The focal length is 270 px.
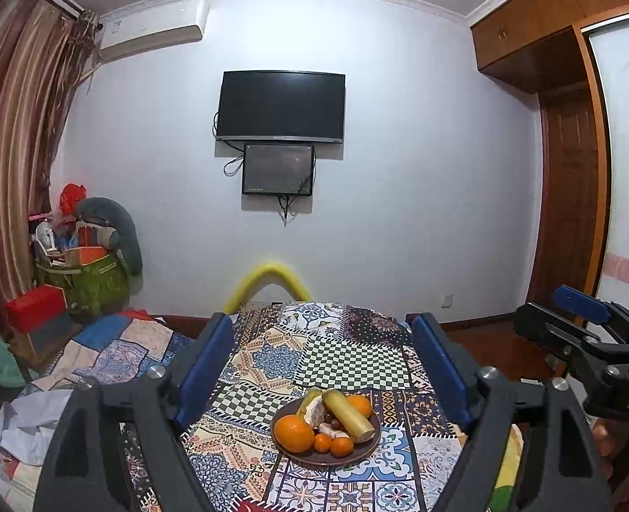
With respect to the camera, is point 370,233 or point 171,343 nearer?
point 171,343

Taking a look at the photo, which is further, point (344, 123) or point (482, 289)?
point (482, 289)

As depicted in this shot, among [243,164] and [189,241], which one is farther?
[189,241]

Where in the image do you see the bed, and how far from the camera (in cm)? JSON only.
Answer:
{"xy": [350, 358], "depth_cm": 67.1}

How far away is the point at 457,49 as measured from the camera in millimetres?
1382

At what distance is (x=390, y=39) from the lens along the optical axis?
135.0 centimetres

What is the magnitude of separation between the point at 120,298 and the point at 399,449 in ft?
5.665

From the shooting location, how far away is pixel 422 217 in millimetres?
1654

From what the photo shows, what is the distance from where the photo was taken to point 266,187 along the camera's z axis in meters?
1.450

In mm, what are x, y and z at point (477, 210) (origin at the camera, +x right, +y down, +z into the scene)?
(1155, -312, 1682)

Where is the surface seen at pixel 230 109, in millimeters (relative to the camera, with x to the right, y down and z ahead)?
(-482, -815, 1328)

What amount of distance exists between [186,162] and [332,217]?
94.3 cm

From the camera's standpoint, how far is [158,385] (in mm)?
77

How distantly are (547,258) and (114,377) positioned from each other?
2712 mm

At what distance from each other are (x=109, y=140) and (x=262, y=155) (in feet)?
3.661

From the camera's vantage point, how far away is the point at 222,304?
1659mm

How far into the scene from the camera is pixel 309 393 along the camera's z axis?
487 millimetres

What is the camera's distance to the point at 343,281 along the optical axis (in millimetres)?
1703
